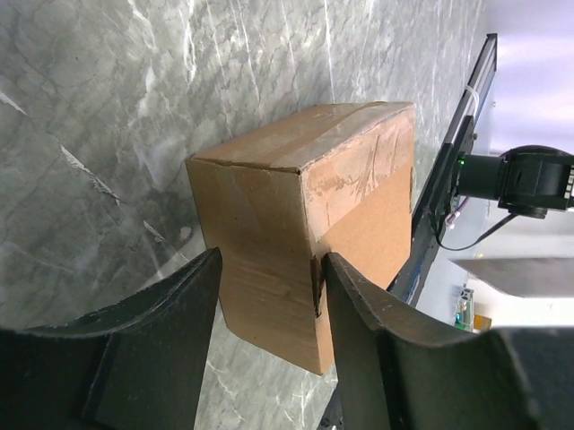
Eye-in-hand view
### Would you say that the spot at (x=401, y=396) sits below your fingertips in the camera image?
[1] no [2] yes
[2]

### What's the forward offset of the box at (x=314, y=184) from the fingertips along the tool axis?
8 millimetres

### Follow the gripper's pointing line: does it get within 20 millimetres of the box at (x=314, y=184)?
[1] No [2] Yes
[1]

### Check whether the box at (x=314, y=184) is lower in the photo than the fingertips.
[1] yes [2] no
[2]

